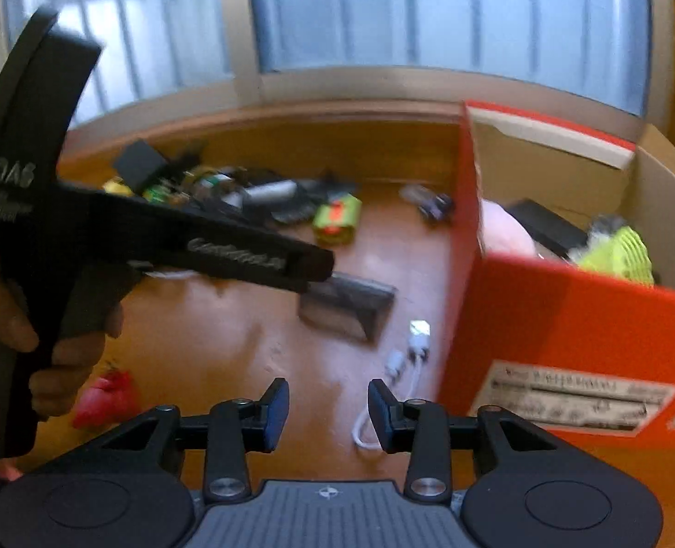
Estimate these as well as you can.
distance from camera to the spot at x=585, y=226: 350 millimeters.
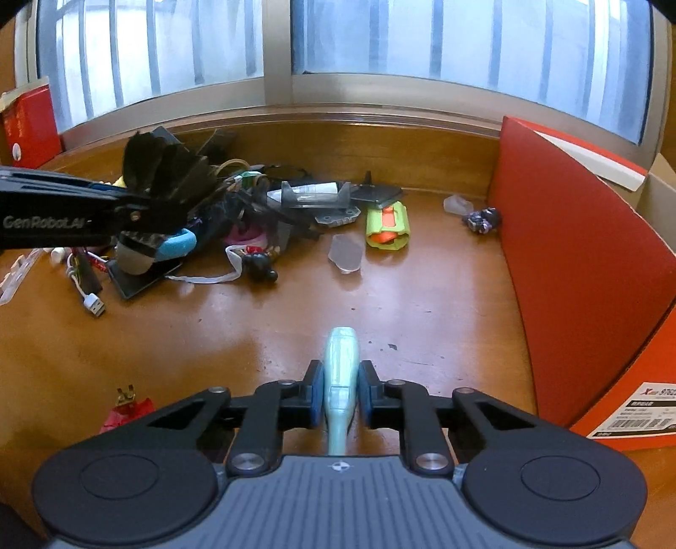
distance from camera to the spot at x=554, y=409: 131 millimeters.
